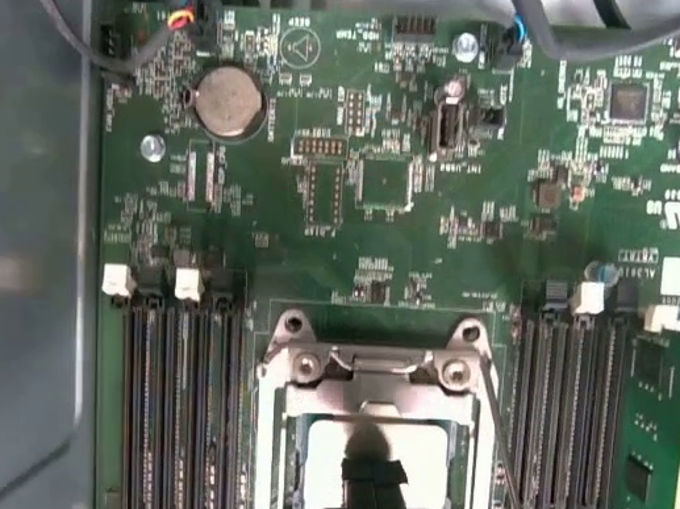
Which of the point at [259, 312] or the point at [3, 350] is the shorter distance from the camera?
a) the point at [3, 350] b) the point at [259, 312]
Answer: a
What's the distance from my viewpoint to the point at [614, 51]?
a) 22.3 cm b) 31.6 cm c) 11.0 cm d) 15.7 cm
Answer: d
Between the point at [678, 228] and the point at [96, 250], what's the distance?
a) 18.8 cm b) 87.1 cm c) 187.6 cm d) 40.4 cm
Answer: a
How far away from the viewer does the point at [328, 222] sit?
a) 4.0 cm b) 8.2 cm c) 1.9 cm d) 16.7 cm
Answer: d
Straight-line distance, the point at [328, 222] to the point at [3, 350]?
a) 9.5 cm b) 17.5 cm
Answer: a
Give me the depth of the point at [645, 8].
a) 38.1 cm b) 17.8 cm c) 81.6 cm
Answer: b
